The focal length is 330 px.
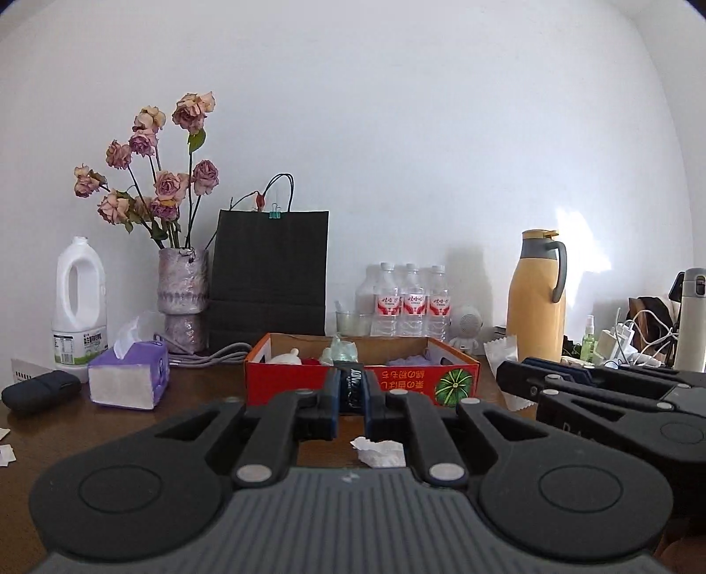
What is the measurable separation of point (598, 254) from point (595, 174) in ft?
0.913

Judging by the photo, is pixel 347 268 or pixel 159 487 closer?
pixel 159 487

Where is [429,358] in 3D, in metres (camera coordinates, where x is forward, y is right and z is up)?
(0.629, 0.152, -0.121)

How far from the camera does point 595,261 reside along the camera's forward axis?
0.844 metres

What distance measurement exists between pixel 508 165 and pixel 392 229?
40.1 cm

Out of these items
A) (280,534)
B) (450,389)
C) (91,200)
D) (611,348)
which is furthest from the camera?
(91,200)

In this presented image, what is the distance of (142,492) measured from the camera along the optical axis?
45 millimetres

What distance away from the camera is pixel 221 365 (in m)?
0.608

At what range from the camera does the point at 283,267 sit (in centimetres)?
67.0

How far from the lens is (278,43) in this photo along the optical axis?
739 millimetres

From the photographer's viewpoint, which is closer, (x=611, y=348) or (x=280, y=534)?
(x=280, y=534)

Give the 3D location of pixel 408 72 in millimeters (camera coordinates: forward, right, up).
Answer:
(773, 160, 637)

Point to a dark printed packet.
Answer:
(351, 389)

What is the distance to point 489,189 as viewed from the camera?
0.807m

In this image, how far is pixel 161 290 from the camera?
647mm

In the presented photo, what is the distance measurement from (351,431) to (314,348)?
10.67 inches

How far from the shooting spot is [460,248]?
0.808 m

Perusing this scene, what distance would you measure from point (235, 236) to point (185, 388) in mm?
340
